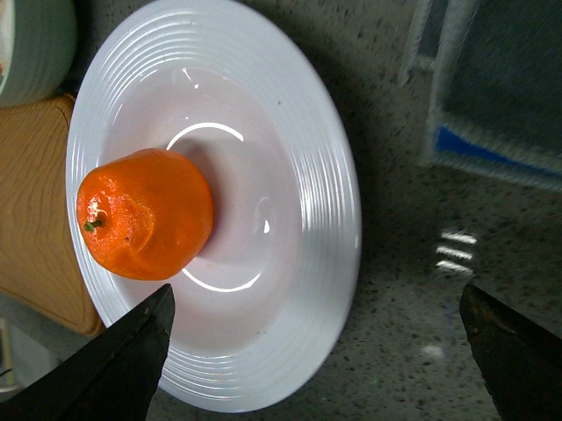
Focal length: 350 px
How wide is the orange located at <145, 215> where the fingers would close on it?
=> 0.071 meters.
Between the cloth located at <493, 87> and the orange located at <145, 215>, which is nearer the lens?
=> The cloth.
